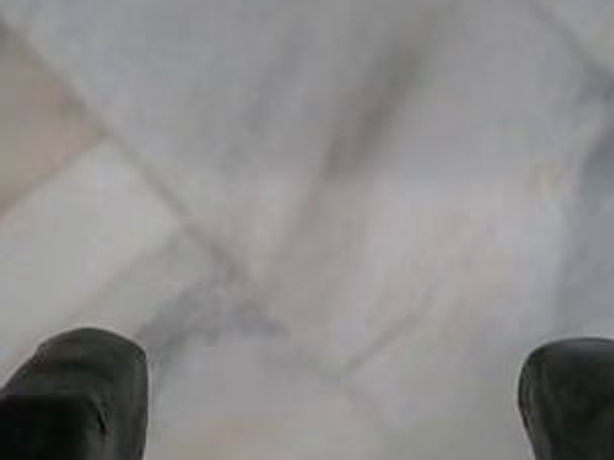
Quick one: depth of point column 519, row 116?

67.3 centimetres from the camera.

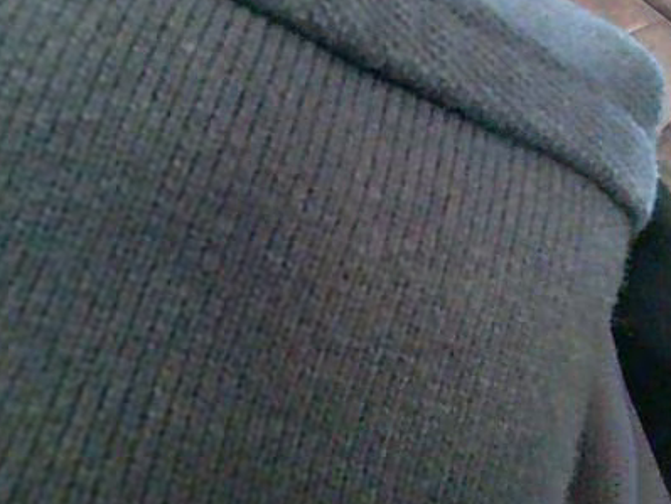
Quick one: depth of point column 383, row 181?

5.6 centimetres from the camera.

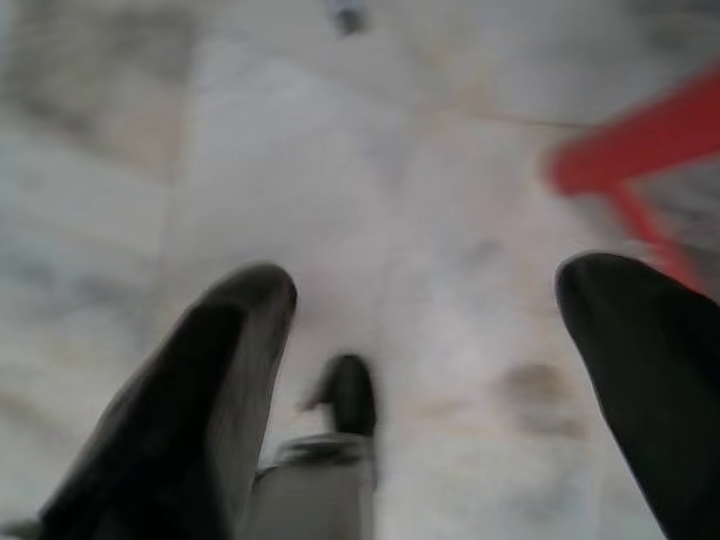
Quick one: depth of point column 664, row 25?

82.0 centimetres from the camera.

